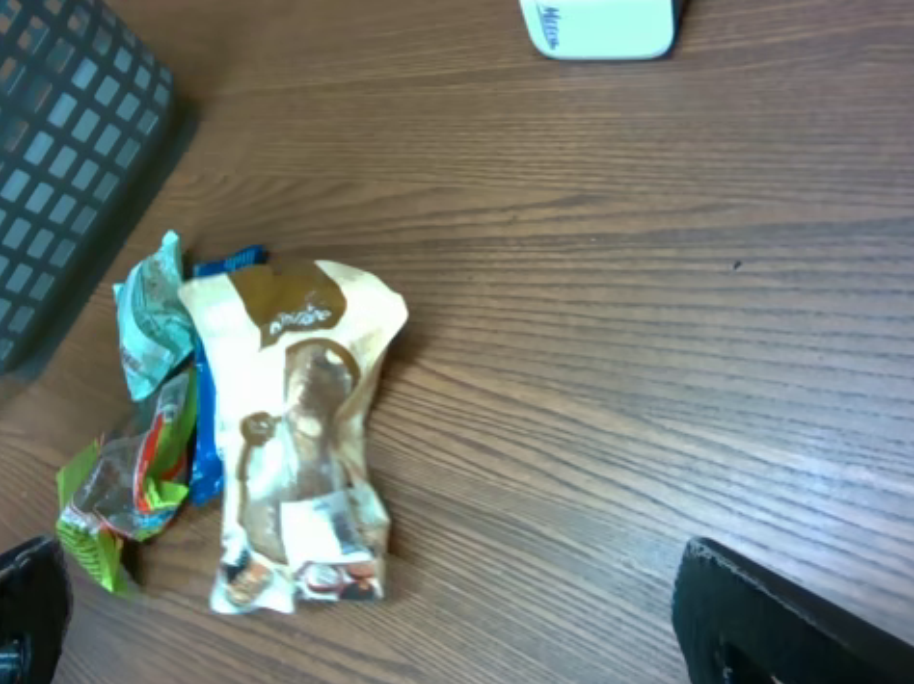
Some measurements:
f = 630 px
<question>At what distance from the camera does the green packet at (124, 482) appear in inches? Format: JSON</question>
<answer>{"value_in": 16.8}</answer>
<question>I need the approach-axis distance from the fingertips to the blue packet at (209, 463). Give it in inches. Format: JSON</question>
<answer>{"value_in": 10.6}</answer>
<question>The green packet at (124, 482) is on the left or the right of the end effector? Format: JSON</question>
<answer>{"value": "left"}</answer>
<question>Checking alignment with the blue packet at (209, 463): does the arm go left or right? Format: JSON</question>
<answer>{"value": "left"}</answer>
